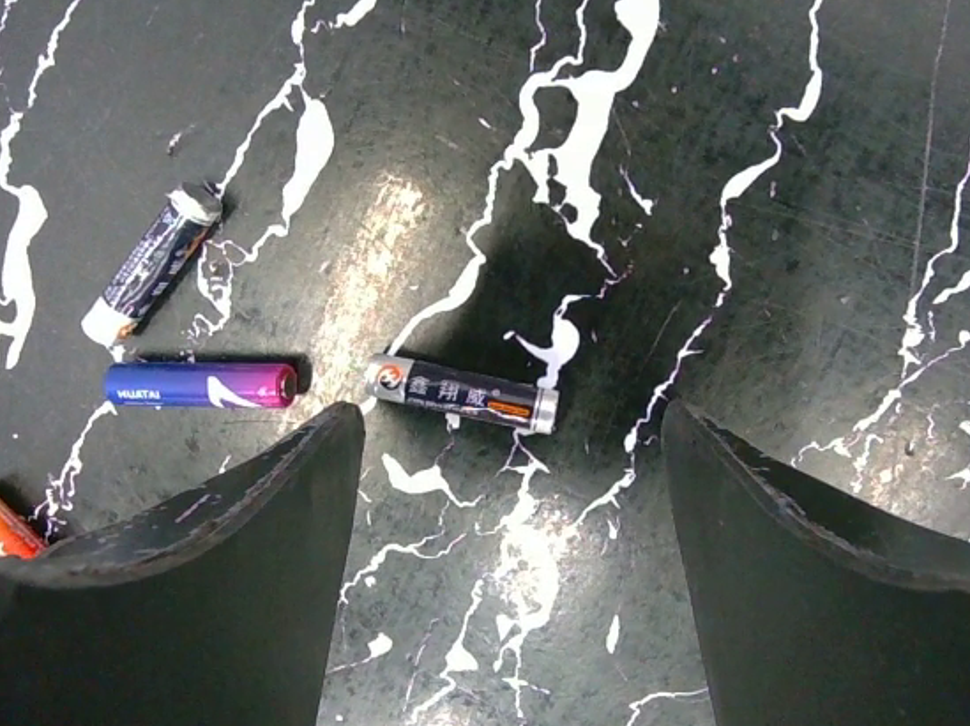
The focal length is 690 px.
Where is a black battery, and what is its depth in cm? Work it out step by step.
Pixel: (463, 396)
Edge pixels: (368, 373), (556, 413)
Apparent span = √((556 - 368)² + (413 - 373)²) = 192 px
Physical span ≈ 4.2 cm
Depth = focal length · physical span / apparent span = 690 · 4.2 / 192 = 15.1 cm
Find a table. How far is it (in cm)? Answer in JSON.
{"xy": [834, 113], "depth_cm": 13.9}
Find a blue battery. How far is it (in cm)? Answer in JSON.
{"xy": [198, 384], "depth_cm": 15.5}
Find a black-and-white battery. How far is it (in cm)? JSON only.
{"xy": [149, 269], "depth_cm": 15.1}
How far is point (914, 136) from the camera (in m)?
0.138
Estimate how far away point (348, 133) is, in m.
0.150
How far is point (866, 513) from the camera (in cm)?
8.7
